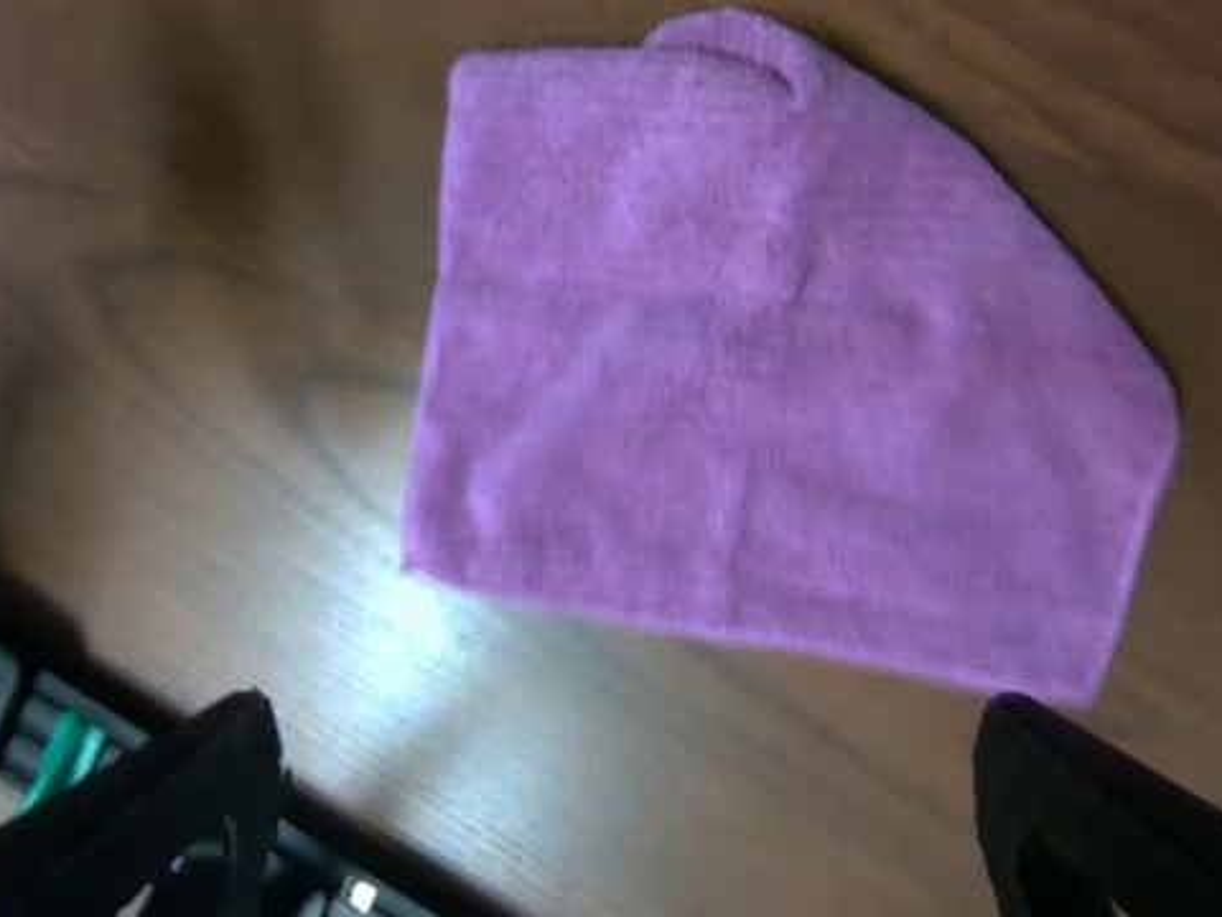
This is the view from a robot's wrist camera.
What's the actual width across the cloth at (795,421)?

0.285 meters

